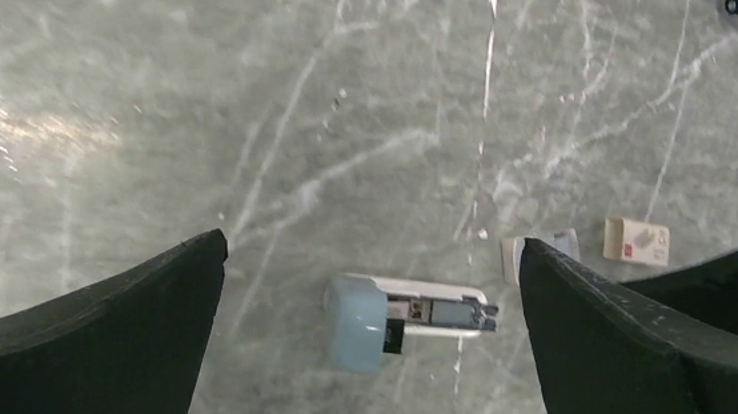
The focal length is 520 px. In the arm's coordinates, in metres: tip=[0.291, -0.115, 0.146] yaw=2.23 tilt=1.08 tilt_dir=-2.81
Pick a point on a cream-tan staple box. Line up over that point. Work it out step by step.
Cream-tan staple box: at (630, 241)
Where the gripper would land: (246, 241)
Offset right in the picture ~ 0.276 m
Offset up in the picture ~ 0.001 m
Picture right, in the arm's axes = (cos(yaw), sin(yaw)) = (cos(2.23), sin(2.23)) = (-0.612, 0.790)
Picture up, in the arm's axes = (-sin(yaw), cos(yaw)) = (-0.790, -0.612)
Move = offset right * picture right + offset up * picture up = 0.276 * (-0.612, 0.790) + 0.001 * (-0.790, -0.612) = (-0.170, 0.217) m
Target = tip + move = (0.291, -0.115) + (-0.170, 0.217) = (0.121, 0.102) m
Distance to move = sqrt((-0.170)**2 + 0.217**2) = 0.276 m
Lined up before the move (within 0.02 m)? 0.276 >= 0.02, so no
